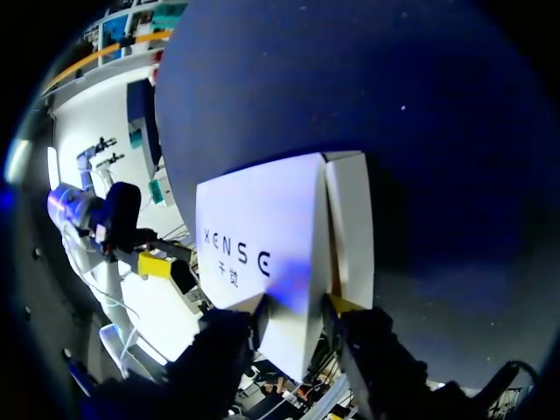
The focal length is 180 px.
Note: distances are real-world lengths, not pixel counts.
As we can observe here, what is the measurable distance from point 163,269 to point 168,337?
393.3cm

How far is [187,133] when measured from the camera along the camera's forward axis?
27.6 cm

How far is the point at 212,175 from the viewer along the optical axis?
0.261 metres

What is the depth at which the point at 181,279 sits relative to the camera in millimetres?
1620

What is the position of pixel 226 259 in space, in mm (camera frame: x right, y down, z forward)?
(-62, 33, 161)

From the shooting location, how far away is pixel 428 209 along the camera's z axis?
85 mm

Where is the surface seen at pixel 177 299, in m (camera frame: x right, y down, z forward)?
(-2.132, 1.397, 2.697)

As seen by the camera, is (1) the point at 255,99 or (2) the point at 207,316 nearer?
(2) the point at 207,316

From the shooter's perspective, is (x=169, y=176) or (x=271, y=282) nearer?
(x=271, y=282)

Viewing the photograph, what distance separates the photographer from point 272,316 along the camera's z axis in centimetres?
11.7

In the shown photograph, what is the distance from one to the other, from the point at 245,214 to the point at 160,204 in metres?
2.955

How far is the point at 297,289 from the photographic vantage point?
0.099m

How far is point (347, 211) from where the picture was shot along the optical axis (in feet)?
0.304

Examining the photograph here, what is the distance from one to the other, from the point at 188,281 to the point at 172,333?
7.157 feet

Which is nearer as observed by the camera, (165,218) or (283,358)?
(283,358)

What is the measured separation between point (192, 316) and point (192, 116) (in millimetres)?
3773

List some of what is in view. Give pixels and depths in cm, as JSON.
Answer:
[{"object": "box", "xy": [263, 237], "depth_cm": 11.6}]

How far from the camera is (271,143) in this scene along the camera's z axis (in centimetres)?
14.8
